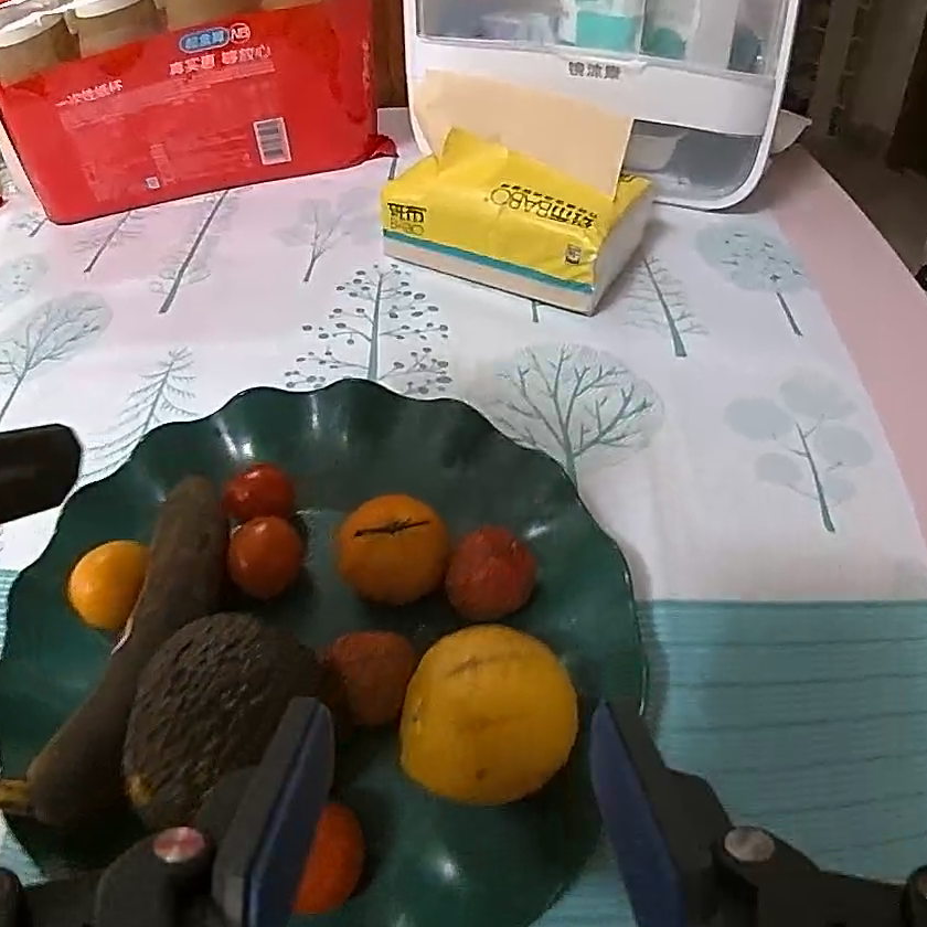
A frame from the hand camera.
Question: Please compute the straight-line distance between the green plate at (455, 882) and the yellow fruit at (491, 713). A rough figure will do. Tell me briefly.
Answer: It comes to 6 cm.

Question: From this photo, how wide is the yellow fruit at (491, 713)? A rough figure will do. Tell me briefly.
Answer: It's about 5 cm across.

